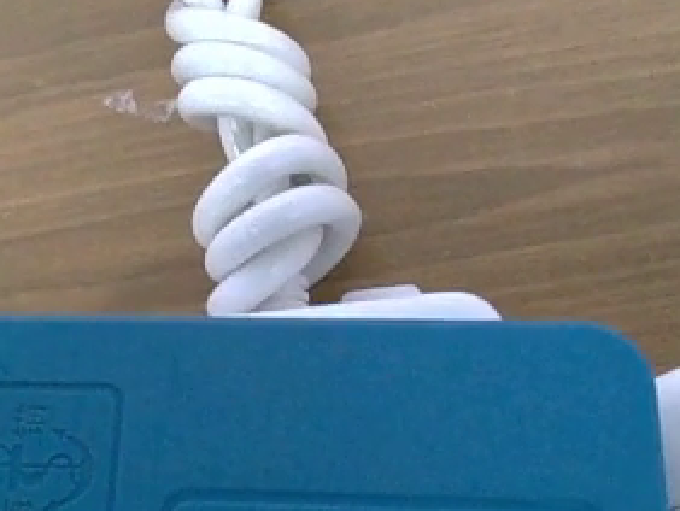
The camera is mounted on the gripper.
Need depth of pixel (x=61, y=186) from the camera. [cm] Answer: Its depth is about 20.3 cm.
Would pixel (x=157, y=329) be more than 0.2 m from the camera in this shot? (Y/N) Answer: N.
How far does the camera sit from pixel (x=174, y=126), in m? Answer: It's 0.201 m away.
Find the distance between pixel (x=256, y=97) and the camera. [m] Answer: About 0.166 m.
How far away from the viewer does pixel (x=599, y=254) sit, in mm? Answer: I'd estimate 174 mm.
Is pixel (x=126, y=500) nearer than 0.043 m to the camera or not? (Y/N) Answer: N.
